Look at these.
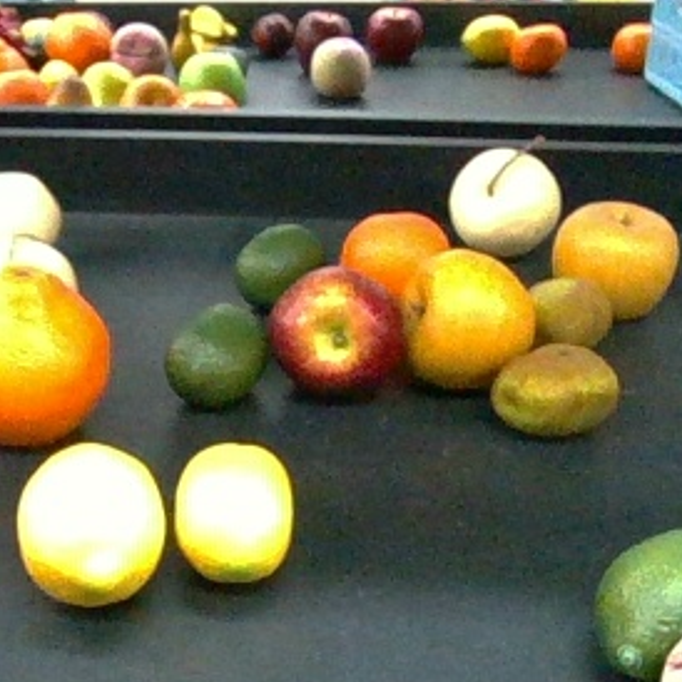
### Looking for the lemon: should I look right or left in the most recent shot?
left

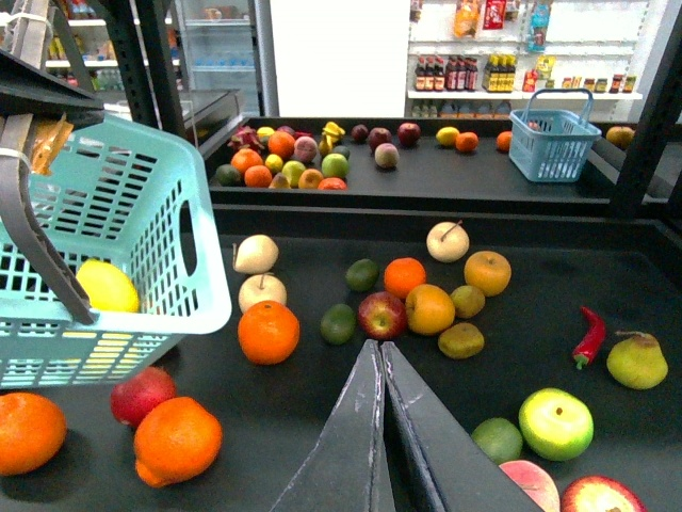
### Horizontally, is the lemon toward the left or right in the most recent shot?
left

